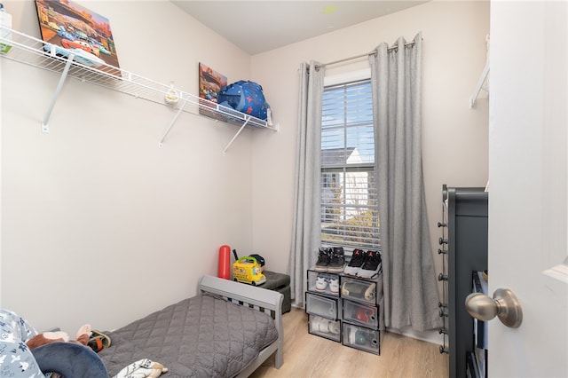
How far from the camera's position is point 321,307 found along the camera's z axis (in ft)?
7.48

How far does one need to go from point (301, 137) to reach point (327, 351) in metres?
1.84

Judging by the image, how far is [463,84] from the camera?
2012 millimetres

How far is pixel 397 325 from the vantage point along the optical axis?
2.12 m

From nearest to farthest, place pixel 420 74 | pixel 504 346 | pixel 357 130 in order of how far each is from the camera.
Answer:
1. pixel 504 346
2. pixel 420 74
3. pixel 357 130

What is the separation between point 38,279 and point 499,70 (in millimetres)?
2043

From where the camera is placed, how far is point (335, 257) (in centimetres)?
233

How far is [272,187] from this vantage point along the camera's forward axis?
2.87m

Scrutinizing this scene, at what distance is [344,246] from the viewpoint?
2527mm

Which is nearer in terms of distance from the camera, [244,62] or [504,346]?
[504,346]

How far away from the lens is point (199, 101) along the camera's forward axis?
231 centimetres

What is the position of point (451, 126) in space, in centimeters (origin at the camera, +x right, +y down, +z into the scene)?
(130, -49, 206)

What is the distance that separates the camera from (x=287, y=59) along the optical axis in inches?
109

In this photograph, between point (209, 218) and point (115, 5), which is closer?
point (115, 5)

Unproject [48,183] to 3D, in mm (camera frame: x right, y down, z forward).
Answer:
(-1271, -31, 1429)

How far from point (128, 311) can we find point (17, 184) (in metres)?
1.01

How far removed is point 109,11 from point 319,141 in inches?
70.7

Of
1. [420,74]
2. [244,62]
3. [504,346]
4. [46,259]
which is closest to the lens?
[504,346]

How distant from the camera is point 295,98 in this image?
2727mm

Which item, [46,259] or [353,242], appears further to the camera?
[353,242]

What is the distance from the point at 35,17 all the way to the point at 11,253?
1205mm

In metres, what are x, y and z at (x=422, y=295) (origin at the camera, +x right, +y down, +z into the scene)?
(1.08, 0.83, 2.07)

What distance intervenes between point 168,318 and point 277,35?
259 centimetres
